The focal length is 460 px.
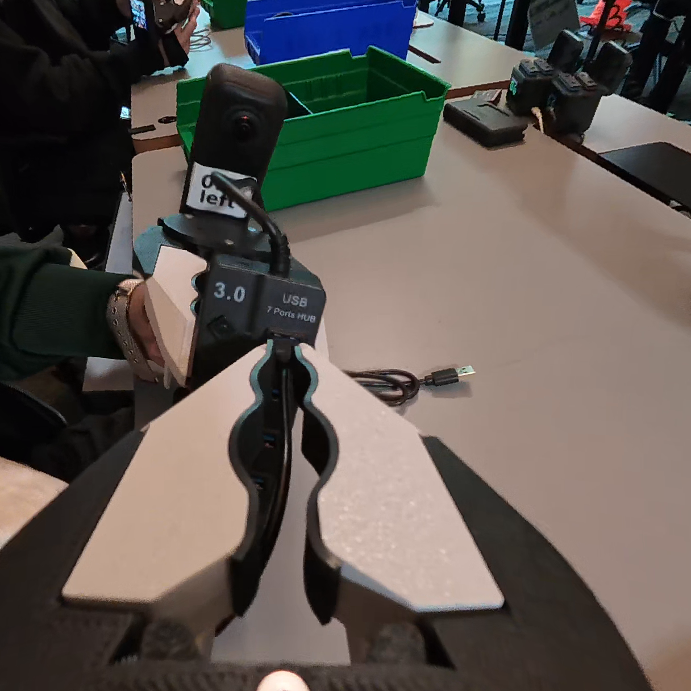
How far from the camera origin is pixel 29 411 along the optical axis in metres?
0.393

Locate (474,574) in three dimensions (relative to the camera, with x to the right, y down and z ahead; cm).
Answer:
(1.8, 3.4, 6.8)

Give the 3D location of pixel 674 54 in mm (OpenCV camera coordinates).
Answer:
(1318, -1173, 2221)

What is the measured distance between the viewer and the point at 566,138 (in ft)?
2.334

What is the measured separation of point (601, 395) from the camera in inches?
14.30

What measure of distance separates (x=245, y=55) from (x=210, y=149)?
979 millimetres

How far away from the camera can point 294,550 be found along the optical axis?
0.265 m

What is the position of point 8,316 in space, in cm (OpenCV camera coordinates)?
(-25.0, -2.0, 31.0)

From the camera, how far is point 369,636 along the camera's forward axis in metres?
0.069

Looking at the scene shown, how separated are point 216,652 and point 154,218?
497 millimetres

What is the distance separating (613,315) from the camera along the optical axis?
0.430 meters

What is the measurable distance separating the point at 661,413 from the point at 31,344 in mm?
462

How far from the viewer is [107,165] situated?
1.026 meters

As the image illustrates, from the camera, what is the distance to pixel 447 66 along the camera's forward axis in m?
0.960

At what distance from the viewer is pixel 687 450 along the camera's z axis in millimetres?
328

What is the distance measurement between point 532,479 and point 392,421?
0.247 metres
